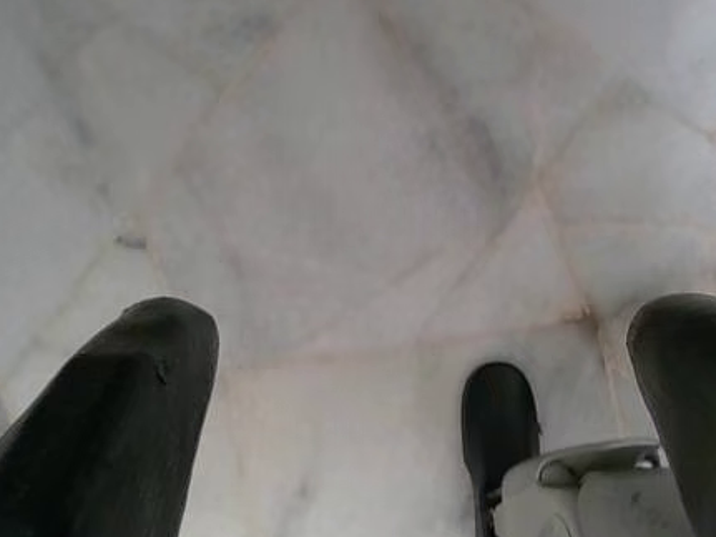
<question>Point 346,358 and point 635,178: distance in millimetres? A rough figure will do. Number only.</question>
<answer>330</answer>
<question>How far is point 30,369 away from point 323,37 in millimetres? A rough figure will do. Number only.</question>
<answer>441</answer>
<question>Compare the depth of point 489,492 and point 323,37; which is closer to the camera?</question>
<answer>point 489,492</answer>
